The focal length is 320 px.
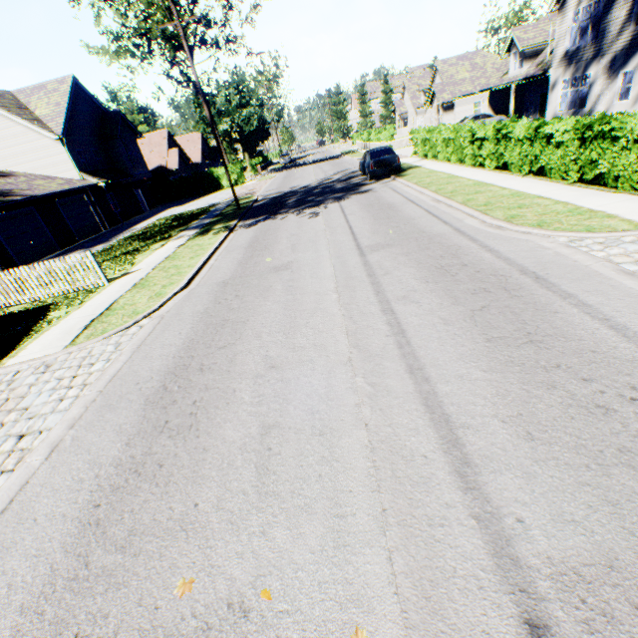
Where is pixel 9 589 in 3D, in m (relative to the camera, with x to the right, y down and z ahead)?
(-2.88, 2.52, 2.97)

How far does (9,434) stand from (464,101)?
1886 inches

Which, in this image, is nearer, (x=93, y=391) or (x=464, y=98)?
(x=93, y=391)

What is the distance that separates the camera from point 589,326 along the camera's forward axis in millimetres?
4363

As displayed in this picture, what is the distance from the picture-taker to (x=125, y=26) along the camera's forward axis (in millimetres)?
28328

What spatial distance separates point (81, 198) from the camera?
24656mm

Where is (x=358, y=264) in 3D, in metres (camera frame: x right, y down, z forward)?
(1.00, -1.38, 8.12)

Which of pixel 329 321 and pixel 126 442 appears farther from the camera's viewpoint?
pixel 329 321

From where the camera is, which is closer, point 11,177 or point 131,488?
point 131,488

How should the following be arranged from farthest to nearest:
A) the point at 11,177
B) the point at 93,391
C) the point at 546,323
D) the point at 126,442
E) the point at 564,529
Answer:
the point at 11,177, the point at 93,391, the point at 546,323, the point at 126,442, the point at 564,529

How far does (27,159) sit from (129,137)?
33.5ft

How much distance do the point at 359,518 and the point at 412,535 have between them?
46 centimetres

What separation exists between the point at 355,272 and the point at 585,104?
2480 cm

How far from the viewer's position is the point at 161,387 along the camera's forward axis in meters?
5.25

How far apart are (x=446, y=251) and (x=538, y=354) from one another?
409cm

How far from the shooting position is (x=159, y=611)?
8.46ft

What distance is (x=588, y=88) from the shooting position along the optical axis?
2003cm

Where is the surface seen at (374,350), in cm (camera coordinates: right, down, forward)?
(85, 49, 493)

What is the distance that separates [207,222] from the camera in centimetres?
1833

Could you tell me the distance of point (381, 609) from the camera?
2.31 metres

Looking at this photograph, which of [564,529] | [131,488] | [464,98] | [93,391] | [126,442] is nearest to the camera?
[564,529]

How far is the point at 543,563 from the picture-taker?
233cm

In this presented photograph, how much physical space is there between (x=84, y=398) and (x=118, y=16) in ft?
115
